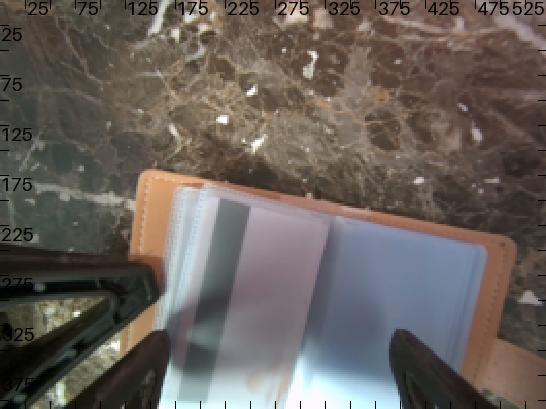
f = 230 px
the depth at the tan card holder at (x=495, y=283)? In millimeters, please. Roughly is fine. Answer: 97
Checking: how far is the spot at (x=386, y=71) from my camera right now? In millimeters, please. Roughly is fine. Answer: 107
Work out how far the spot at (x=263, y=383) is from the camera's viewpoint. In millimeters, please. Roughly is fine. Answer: 104
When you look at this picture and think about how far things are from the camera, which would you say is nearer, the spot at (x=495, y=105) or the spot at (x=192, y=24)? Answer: spot at (x=495, y=105)
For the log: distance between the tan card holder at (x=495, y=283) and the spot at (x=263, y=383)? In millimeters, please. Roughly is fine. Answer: 112
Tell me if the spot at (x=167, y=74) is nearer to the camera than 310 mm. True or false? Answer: True.
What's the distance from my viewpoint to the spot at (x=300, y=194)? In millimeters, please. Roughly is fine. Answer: 115
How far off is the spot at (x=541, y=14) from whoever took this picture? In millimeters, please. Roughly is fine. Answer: 95
